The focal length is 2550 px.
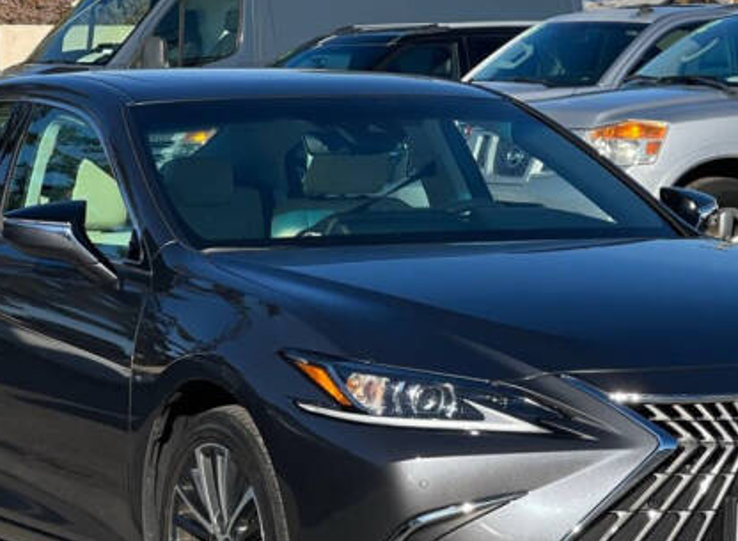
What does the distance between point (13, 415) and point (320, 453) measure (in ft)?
4.97

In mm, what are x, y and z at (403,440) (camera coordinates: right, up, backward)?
(76, -376, -5621)

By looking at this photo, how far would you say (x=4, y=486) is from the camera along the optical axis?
23.2ft

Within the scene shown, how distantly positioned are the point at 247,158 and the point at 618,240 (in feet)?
3.41

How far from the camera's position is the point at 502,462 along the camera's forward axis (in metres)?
5.57

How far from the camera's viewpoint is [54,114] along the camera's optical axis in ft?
24.2

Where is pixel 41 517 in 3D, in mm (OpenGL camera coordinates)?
(-889, -669, -6910)

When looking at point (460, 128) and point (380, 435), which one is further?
point (460, 128)

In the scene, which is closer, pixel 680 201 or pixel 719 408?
pixel 719 408

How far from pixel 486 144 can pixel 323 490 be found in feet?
6.40

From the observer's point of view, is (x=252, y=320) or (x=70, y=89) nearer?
(x=252, y=320)

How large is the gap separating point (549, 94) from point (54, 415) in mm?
10020

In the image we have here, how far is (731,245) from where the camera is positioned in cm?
707

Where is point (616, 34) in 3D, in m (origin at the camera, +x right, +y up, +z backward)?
(1.75, 1.67, -18.03)

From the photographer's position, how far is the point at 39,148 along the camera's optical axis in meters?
7.40

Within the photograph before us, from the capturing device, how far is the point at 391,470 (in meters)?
5.60

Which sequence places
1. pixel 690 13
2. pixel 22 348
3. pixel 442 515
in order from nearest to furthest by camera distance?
pixel 442 515
pixel 22 348
pixel 690 13

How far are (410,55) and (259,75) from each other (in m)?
11.9

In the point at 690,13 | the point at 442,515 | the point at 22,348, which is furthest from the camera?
the point at 690,13

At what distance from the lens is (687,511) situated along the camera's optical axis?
18.4 feet

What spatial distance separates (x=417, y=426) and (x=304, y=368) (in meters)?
0.35

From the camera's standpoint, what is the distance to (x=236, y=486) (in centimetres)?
604

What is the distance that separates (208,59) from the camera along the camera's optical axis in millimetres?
22968
